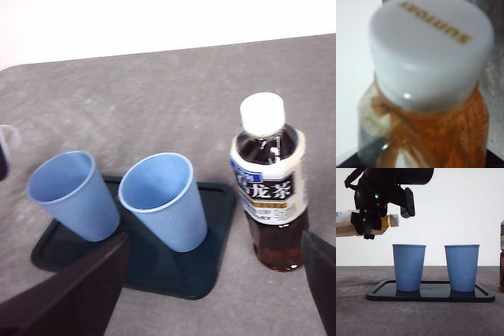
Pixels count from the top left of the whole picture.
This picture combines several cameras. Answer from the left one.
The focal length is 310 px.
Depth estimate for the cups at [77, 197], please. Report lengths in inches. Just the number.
14
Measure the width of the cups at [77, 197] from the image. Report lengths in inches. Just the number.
3
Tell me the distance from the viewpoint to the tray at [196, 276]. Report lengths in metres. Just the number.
0.36
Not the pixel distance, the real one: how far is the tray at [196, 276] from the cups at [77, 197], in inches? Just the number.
6
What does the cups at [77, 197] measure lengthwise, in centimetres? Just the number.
12
